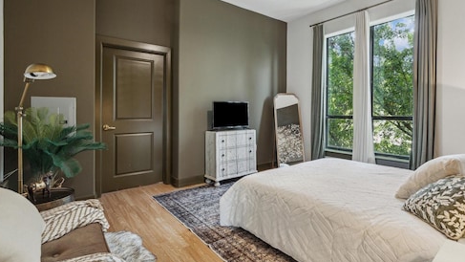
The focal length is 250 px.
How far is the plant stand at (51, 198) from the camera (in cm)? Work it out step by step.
Edges: (33, 204), (74, 194)
Real size ≈ 34.6 cm
Size in pixels = √((74 - 33)² + (204 - 194)²) = 42 px
Depth = focal length × real size / size in pixels = 250 × 34.6 / 42 = 206.0 cm
